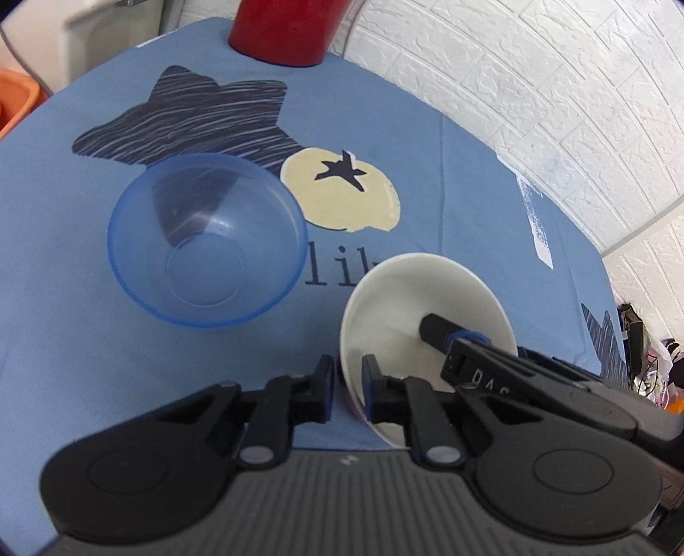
The range from the camera to point (x=397, y=455) is 6.0 centimeters.
The estimated depth of point (x=257, y=240) from the camera is 19.0 centimeters.
Relative to the camera, point (x=269, y=357) sits at a depth of 17.1 centimeters.
The distance between the lens and point (x=412, y=182) is 30.5 centimeters.
